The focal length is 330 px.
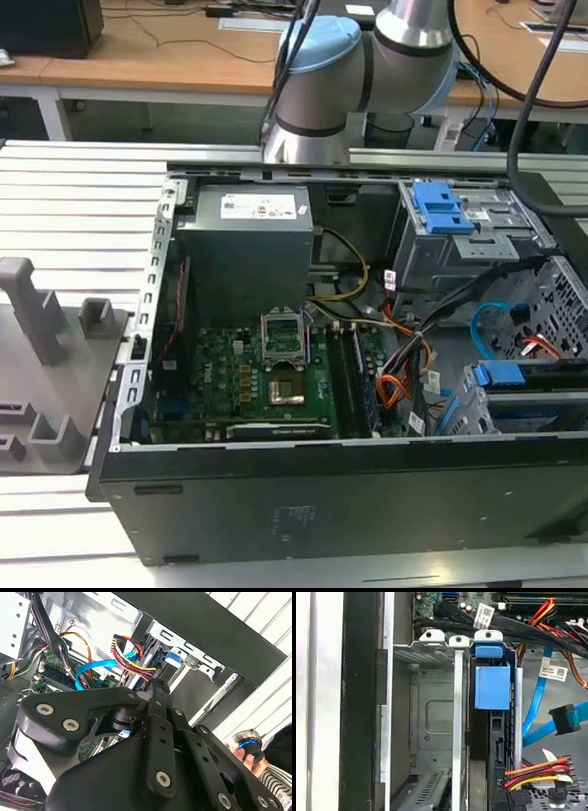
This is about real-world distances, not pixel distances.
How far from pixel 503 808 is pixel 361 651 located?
113 mm

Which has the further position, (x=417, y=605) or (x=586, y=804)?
(x=417, y=605)

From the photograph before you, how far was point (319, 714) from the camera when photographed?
1.253 feet

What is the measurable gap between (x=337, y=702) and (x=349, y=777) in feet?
0.658

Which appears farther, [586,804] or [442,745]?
[442,745]

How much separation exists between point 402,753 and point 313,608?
193 mm

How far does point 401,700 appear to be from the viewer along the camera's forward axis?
1.043ft

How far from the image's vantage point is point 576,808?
0.289 metres

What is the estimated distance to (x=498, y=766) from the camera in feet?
0.665

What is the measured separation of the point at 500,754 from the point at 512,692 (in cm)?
3.9

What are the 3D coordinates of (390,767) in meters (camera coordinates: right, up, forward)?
(-0.029, -0.038, 0.197)

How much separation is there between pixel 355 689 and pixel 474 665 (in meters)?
0.070

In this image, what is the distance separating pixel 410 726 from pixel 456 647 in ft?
0.578

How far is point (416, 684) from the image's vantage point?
35.9cm

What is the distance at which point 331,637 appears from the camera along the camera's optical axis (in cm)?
37.6

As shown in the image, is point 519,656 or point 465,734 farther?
point 519,656

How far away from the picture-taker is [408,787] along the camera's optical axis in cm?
32.2

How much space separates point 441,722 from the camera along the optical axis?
358mm

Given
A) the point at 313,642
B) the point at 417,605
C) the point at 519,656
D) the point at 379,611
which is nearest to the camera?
the point at 379,611

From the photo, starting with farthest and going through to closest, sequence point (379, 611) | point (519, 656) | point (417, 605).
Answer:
point (417, 605), point (519, 656), point (379, 611)

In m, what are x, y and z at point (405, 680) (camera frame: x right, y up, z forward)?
(-0.035, 0.022, 0.332)

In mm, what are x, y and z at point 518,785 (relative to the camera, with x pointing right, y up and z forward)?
(47, -52, 200)

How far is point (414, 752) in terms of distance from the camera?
362 millimetres
